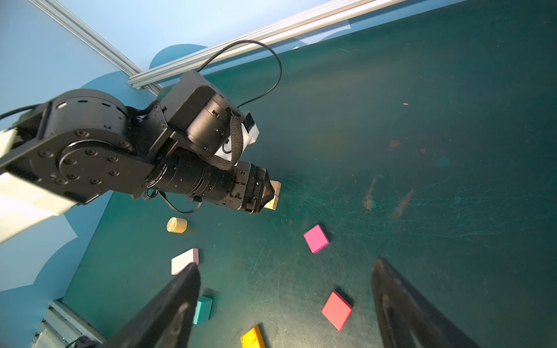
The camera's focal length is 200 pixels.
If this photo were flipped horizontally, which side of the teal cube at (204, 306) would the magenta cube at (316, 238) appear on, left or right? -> left
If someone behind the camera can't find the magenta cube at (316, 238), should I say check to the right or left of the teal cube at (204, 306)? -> right
